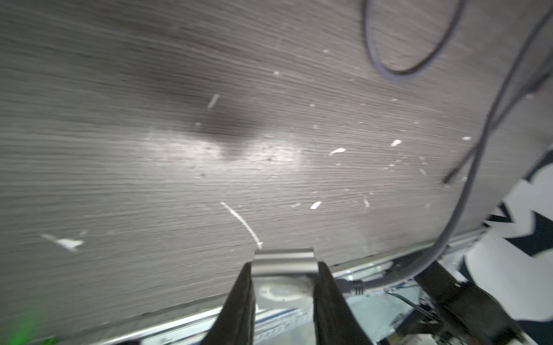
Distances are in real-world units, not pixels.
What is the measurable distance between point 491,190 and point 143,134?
623 mm

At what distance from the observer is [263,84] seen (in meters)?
0.121

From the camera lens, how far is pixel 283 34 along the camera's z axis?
0.365ft

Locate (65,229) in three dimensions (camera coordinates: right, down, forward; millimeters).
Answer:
(-131, 36, 116)

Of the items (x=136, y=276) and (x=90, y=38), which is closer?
(x=90, y=38)

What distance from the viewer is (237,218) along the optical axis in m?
0.167

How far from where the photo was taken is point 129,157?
0.111 meters

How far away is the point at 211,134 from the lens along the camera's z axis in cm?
12.3

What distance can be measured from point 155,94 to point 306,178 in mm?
126

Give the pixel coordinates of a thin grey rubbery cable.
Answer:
[456, 221]

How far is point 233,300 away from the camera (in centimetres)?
6.5

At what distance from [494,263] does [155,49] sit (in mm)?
882

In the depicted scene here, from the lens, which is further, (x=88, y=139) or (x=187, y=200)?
(x=187, y=200)

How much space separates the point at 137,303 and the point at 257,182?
0.149 m

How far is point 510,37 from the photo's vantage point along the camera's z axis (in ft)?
0.635

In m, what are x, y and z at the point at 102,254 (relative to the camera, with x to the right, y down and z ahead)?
(-0.125, 0.057, 0.134)

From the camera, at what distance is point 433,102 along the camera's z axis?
0.638 feet

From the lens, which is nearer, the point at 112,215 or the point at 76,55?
the point at 76,55
